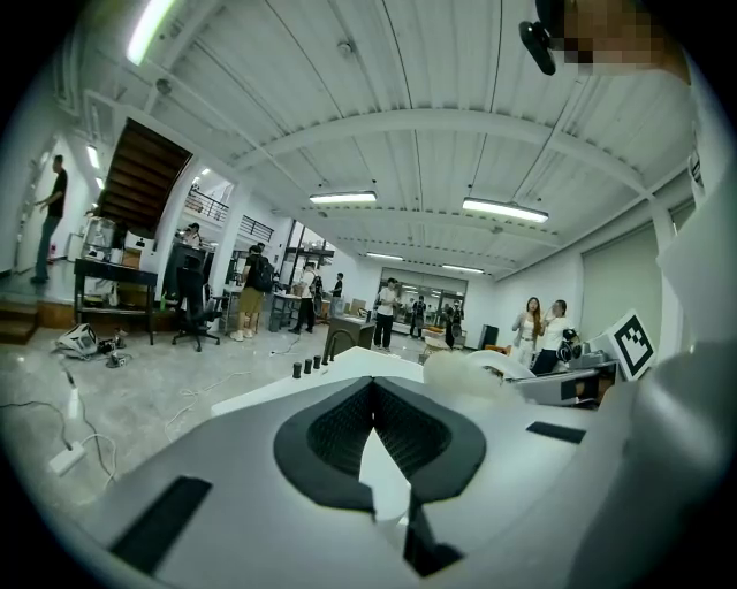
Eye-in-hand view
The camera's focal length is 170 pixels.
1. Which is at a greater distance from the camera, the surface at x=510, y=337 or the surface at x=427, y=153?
The surface at x=510, y=337
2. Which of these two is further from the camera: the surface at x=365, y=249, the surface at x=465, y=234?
The surface at x=365, y=249
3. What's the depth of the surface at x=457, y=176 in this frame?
1.88 metres
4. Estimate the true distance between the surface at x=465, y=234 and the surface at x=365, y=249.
2.83 metres
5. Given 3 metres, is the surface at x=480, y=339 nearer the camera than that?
No
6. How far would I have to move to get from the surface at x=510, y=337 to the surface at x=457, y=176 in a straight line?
4.07 metres
